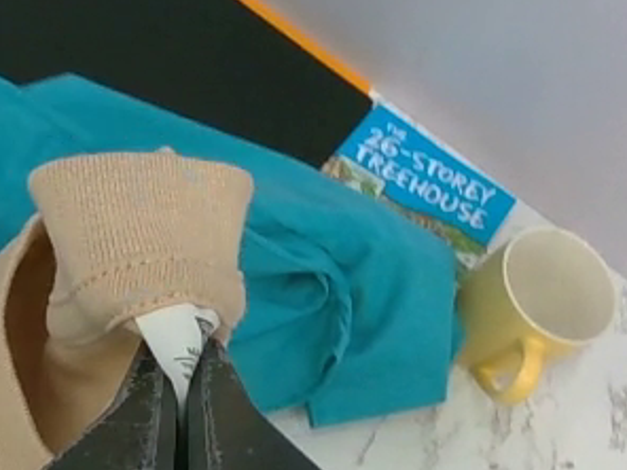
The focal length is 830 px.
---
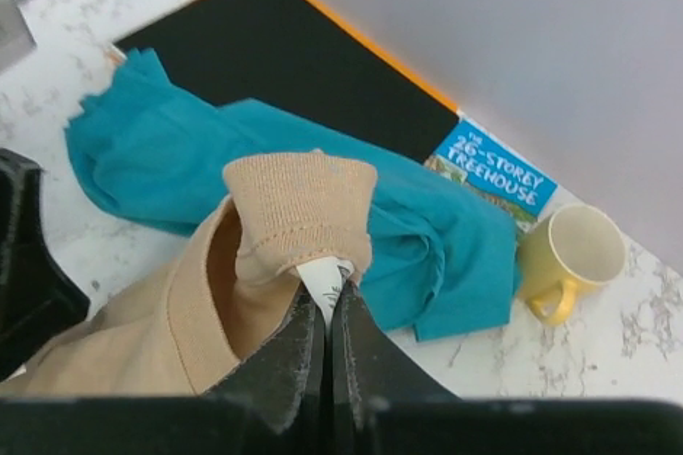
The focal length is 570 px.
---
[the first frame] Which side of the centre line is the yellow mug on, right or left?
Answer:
right
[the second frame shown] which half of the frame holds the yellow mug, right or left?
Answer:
right
